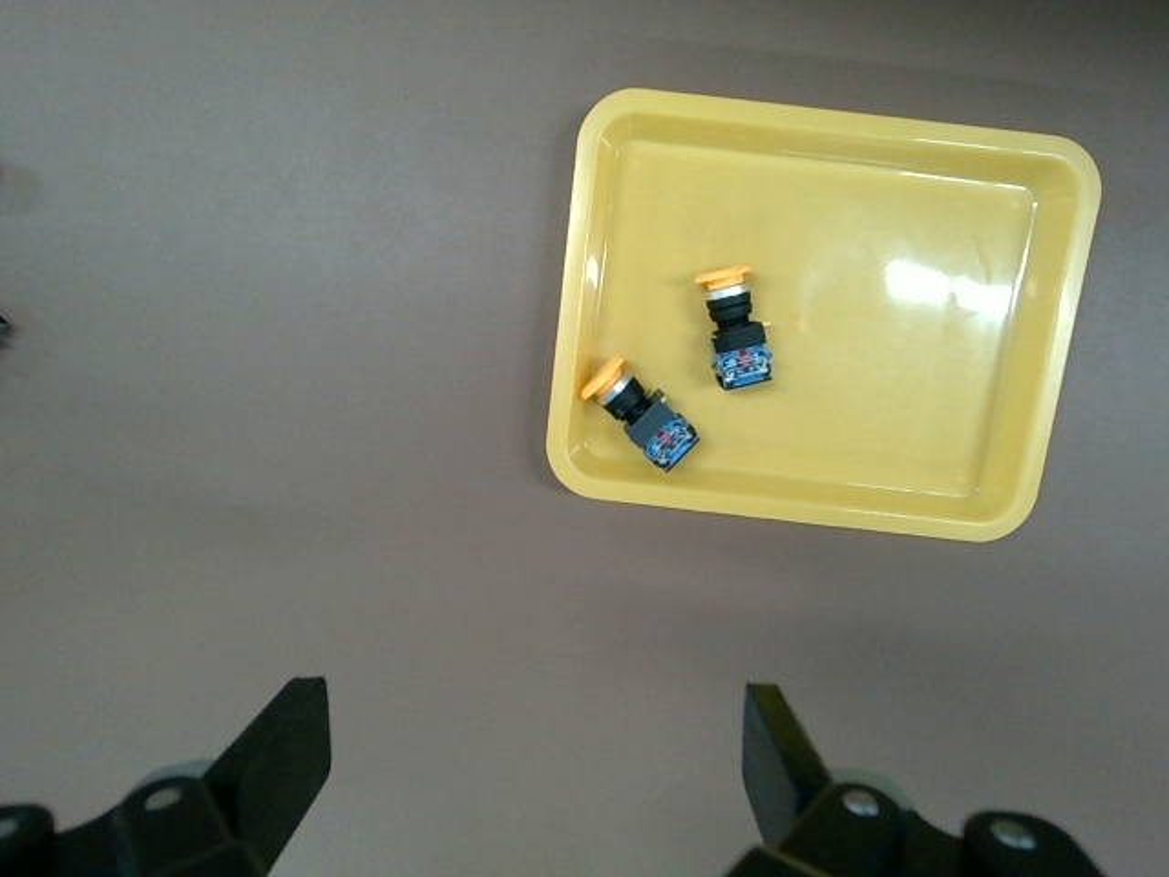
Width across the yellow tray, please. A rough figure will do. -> 33 cm
